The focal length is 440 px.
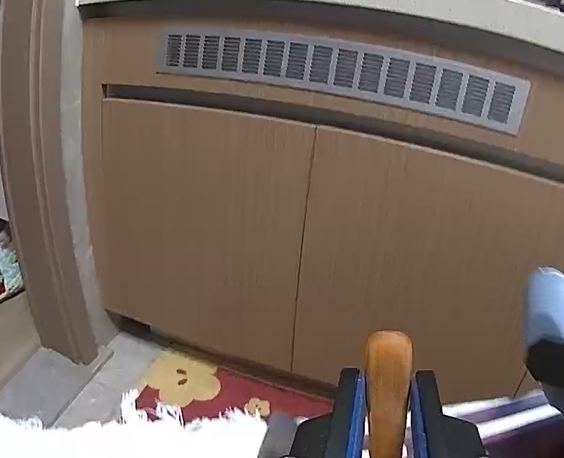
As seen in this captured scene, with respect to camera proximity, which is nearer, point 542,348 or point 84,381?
point 542,348

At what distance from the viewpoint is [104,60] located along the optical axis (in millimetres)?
763

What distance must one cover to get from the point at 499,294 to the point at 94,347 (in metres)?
0.936

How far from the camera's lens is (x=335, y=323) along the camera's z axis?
2.615ft

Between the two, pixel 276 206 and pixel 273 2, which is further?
pixel 276 206

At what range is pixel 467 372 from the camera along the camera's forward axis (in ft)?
2.405

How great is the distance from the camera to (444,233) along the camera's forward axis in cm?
64.5

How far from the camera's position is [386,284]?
72.1cm

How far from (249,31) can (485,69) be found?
0.356 m

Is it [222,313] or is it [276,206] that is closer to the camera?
[276,206]

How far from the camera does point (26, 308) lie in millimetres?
1160

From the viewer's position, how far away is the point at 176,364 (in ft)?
3.380

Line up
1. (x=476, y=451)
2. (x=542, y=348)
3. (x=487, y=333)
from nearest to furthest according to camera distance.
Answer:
(x=476, y=451), (x=542, y=348), (x=487, y=333)

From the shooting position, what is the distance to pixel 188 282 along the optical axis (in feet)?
2.934

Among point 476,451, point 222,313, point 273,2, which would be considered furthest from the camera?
point 222,313

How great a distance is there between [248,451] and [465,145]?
509 mm

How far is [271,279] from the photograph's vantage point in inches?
31.81

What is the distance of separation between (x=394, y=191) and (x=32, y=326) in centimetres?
104.2

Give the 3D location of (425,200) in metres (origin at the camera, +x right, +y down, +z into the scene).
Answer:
(0.213, -0.045, 0.639)

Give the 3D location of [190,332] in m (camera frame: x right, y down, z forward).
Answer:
(-0.210, 0.225, 0.962)

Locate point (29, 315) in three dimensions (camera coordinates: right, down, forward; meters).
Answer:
(-0.760, 0.224, 1.130)

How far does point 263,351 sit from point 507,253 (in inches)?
20.85

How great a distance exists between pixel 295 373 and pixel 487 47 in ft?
2.344
